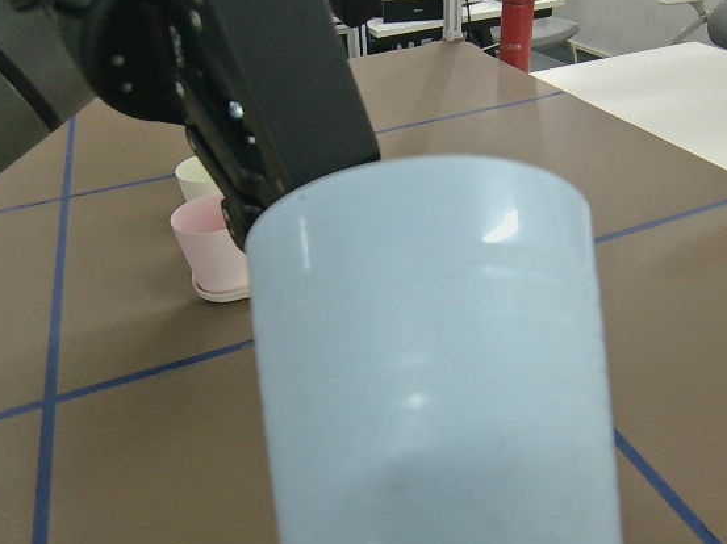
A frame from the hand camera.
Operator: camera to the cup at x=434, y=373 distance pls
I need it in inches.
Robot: 4.8
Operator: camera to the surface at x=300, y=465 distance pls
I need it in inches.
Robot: 5.2
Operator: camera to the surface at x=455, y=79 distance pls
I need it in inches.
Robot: 44.2
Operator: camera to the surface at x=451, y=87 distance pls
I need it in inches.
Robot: 43.0
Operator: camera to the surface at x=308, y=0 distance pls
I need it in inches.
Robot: 6.7
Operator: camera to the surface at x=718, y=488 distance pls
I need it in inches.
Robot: 15.8
